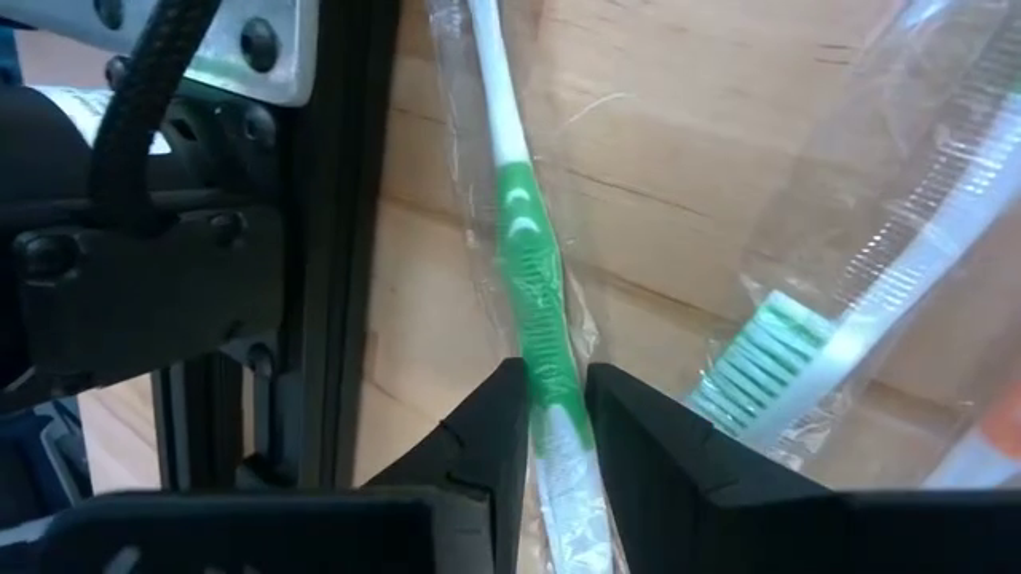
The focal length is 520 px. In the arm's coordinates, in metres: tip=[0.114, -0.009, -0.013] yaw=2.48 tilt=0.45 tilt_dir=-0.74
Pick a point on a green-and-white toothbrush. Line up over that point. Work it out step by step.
Green-and-white toothbrush: at (527, 273)
Spot straight below the gripper: (562, 381)
Offset right in the picture ≈ -0.005 m
Offset up in the picture ≈ 0.025 m
Picture right, in the arm's axes = (cos(yaw), sin(yaw)) = (cos(2.48), sin(2.48)) = (-0.789, 0.614)
Picture up, in the arm's axes = (-sin(yaw), cos(yaw)) = (-0.614, -0.789)
Move = offset right × picture right + offset up × picture up = -0.005 × (-0.789, 0.614) + 0.025 × (-0.614, -0.789) = (-0.011, -0.023) m
Goal = tip + move = (0.114, -0.009) + (-0.011, -0.023) = (0.103, -0.032) m
Distance to move = √((-0.011)² + (-0.023)²) = 0.025 m
Lined up before the move (within 0.02 m)? 0.025 ≥ 0.02, so no
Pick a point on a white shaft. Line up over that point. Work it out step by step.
White shaft: at (500, 99)
Spot straight below the gripper: (562, 381)
Offset right in the picture ≈ -0.012 m
Offset up in the picture ≈ 0.056 m
Picture right, in the arm's axes = (cos(yaw), sin(yaw)) = (cos(2.48), sin(2.48)) = (-0.789, 0.614)
Picture up, in the arm's axes = (-sin(yaw), cos(yaw)) = (-0.614, -0.789)
Move = offset right × picture right + offset up × picture up = -0.012 × (-0.789, 0.614) + 0.056 × (-0.614, -0.789) = (-0.025, -0.052) m
Goal = tip + move = (0.114, -0.009) + (-0.025, -0.052) = (0.089, -0.061) m
Distance to move = √((-0.025)² + (-0.052)²) = 0.058 m
Lined up before the move (within 0.02 m)? 0.058 ≥ 0.02, so no
